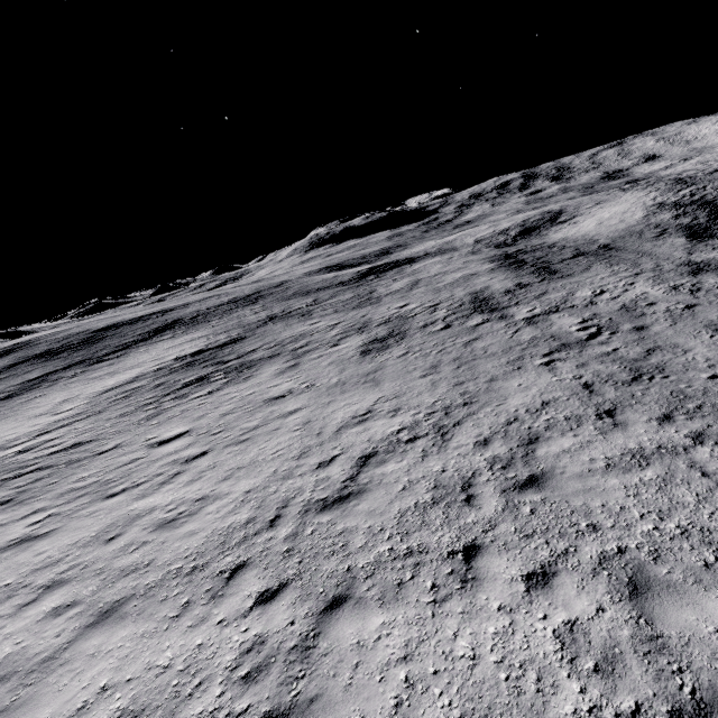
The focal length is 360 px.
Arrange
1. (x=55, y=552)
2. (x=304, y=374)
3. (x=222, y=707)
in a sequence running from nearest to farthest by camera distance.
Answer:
(x=222, y=707), (x=55, y=552), (x=304, y=374)

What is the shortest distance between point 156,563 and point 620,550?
27.0ft

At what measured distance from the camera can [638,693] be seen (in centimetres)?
359

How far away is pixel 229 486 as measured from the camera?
31.9 feet

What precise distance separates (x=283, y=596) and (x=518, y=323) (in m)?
16.7

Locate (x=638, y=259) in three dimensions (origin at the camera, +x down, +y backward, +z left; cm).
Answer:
(-698, -2523, -1967)

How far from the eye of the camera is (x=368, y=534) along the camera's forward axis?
6680 millimetres

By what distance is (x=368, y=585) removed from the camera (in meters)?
5.57

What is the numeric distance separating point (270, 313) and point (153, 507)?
108 ft

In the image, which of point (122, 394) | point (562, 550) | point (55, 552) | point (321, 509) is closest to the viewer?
point (562, 550)

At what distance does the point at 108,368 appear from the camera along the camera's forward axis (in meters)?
34.7

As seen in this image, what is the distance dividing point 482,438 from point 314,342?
17431mm

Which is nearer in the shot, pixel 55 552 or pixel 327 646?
pixel 327 646

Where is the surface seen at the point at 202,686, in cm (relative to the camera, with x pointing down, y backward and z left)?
(416, -457, 199)

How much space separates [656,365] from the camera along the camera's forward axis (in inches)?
436

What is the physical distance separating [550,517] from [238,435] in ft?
34.1

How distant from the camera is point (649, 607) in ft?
14.4

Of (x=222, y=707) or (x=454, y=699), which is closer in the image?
(x=454, y=699)

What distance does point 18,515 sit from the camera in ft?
35.8

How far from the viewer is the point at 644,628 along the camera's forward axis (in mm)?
4172

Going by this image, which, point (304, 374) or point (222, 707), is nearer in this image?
point (222, 707)

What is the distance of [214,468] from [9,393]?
122 ft

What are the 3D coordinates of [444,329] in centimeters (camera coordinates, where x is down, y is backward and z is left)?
(-170, -2055, -491)
